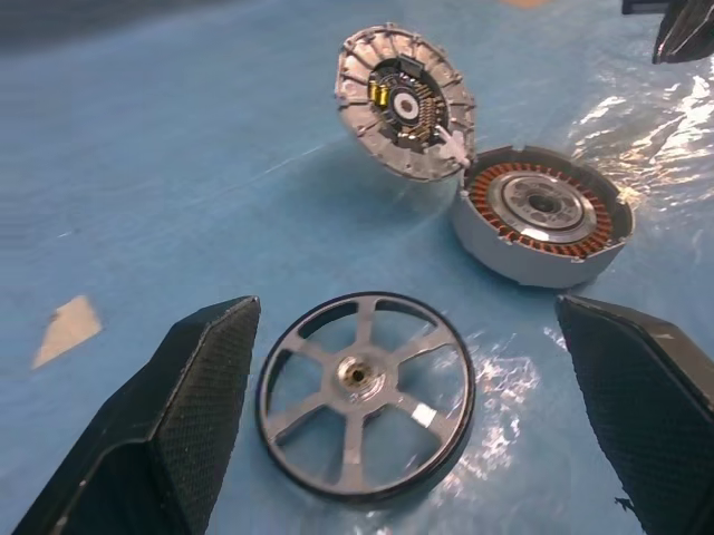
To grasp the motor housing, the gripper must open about 0.09 m.
